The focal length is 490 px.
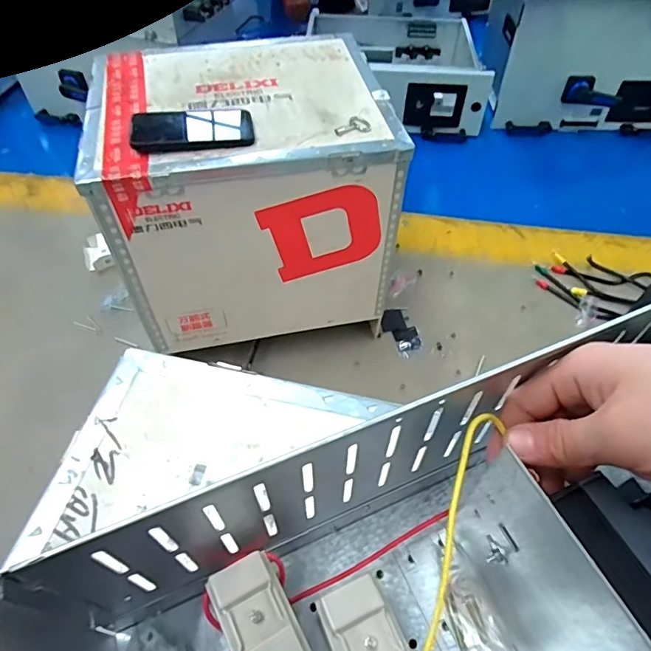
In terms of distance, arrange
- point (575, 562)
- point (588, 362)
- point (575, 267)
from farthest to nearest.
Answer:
point (575, 267) > point (588, 362) > point (575, 562)

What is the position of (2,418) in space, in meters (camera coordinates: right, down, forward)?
(-0.662, 0.190, 1.003)

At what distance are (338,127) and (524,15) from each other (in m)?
0.966

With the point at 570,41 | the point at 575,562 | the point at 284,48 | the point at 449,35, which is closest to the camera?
the point at 575,562

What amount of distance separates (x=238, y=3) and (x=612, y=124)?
178.5cm

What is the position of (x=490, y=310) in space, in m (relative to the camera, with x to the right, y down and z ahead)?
(0.370, -0.034, 1.098)

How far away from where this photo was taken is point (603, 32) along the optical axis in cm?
133.3

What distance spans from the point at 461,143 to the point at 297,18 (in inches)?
36.09

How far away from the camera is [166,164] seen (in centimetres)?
64.4

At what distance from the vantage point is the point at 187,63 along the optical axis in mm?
820

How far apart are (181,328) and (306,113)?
1.378ft

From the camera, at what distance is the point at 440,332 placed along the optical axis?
105.7 cm

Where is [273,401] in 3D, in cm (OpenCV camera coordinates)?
(-4.6, 6.7, 43.1)

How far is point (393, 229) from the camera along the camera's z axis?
2.589 ft

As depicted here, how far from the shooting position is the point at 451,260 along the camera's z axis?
1.199 metres

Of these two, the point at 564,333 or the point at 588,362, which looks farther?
the point at 564,333

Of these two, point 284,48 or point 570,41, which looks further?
point 570,41

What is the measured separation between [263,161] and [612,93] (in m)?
1.323

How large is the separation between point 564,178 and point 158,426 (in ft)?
5.247

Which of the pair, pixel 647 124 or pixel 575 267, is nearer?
pixel 575 267

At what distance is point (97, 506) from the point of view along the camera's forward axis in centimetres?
37.6

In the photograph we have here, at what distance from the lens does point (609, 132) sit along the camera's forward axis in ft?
4.999

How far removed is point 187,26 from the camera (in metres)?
1.280
